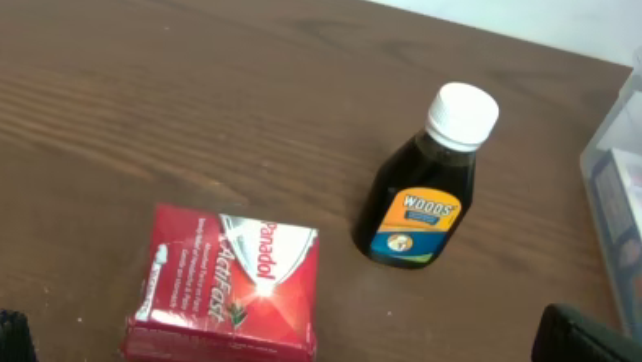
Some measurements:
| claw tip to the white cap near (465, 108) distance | 7 inches. |
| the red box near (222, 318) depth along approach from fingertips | 4 inches. |
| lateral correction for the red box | Left. |
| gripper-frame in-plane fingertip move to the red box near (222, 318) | Left 1 inch; down 4 inches. |
